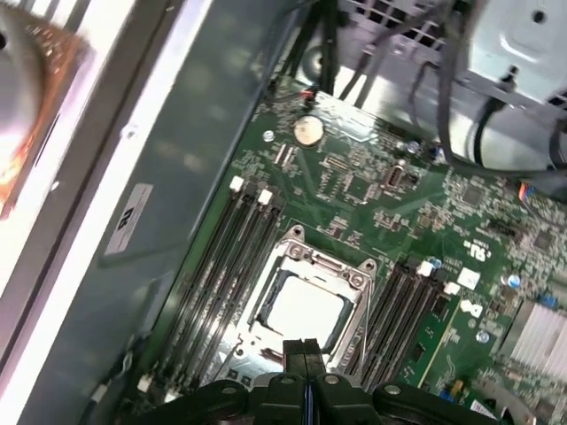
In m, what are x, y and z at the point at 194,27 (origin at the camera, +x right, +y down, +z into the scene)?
(-0.024, -0.052, 0.097)

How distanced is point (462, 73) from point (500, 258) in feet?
0.458

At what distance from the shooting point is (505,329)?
243 millimetres

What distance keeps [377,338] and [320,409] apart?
0.154m

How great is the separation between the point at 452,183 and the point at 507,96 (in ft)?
0.275

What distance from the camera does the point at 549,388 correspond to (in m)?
0.243

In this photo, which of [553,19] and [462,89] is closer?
[553,19]

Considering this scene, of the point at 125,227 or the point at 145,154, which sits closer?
the point at 145,154

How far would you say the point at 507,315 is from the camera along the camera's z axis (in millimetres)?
243

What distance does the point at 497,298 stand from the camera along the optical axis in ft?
0.797

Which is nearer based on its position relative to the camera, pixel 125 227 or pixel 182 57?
pixel 182 57

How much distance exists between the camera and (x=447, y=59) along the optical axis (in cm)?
17.4

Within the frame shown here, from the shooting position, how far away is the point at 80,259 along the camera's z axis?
0.320 ft

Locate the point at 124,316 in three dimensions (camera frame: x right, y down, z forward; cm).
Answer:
(-8.6, 5.5, 19.1)

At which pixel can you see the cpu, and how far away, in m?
[302, 312], 0.238 m

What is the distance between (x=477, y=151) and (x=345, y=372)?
18.0 cm

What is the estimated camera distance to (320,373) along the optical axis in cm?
11.8

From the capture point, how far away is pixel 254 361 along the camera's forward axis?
0.245 meters
